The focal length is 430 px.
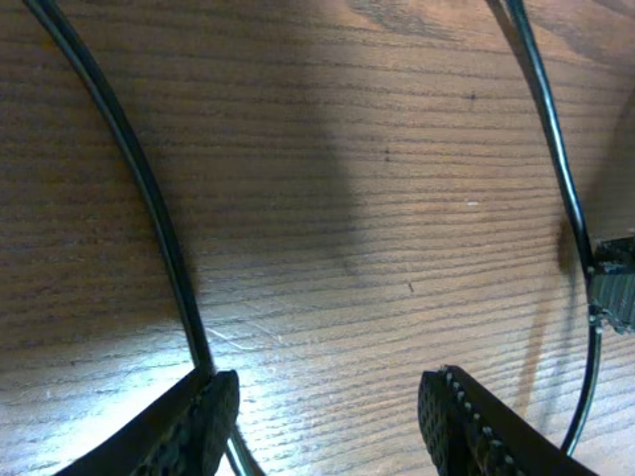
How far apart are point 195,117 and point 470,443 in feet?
0.310

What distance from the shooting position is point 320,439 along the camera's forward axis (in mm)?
137

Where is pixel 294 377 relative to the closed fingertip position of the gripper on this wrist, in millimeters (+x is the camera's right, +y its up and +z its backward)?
(-9, -8, -34)

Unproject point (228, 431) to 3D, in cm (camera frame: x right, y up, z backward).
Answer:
(-2.1, -4.6, -10.3)

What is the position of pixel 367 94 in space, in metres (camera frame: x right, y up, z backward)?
(0.015, 0.042, -0.126)

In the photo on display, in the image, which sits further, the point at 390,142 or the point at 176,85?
the point at 390,142

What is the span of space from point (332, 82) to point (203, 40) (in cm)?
3.6

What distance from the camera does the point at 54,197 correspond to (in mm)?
98

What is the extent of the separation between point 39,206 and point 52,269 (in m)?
0.014

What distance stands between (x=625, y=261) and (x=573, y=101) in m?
0.064

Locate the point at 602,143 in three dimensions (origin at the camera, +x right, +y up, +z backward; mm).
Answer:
(118, 39, -172)

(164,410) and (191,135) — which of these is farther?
(191,135)

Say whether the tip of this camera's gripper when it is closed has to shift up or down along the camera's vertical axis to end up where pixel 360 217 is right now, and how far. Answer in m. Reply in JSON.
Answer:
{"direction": "up", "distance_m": 0.040}

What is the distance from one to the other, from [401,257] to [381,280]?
10 mm

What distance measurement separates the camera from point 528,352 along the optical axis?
171 mm

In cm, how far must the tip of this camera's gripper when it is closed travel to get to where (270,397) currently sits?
3.8

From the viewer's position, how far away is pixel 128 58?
0.100 meters

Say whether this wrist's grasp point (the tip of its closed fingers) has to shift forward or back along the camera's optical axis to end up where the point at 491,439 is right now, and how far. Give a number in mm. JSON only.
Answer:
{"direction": "back", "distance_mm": 29}

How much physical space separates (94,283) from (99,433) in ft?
0.127

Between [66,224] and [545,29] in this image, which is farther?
[545,29]

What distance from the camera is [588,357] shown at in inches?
7.39

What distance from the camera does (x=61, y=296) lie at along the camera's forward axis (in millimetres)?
102

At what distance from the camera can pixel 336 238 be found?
12.9cm

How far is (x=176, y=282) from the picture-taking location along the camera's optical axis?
10.9cm

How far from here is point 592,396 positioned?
18.9cm

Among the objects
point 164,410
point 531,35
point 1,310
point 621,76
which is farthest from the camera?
point 621,76

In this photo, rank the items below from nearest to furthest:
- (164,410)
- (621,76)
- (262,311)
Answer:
1. (164,410)
2. (262,311)
3. (621,76)
